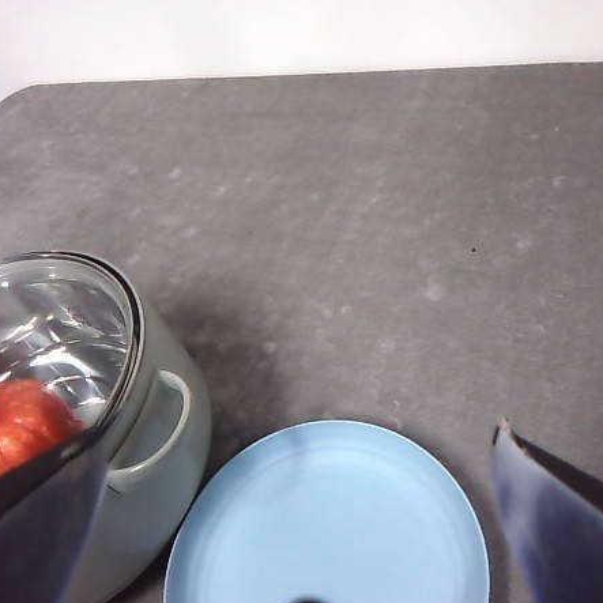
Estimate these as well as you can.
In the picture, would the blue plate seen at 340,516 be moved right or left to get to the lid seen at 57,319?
left

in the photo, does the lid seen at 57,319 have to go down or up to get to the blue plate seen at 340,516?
down

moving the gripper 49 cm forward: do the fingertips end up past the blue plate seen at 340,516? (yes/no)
Yes.

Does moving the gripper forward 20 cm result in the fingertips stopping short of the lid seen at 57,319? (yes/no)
Yes.

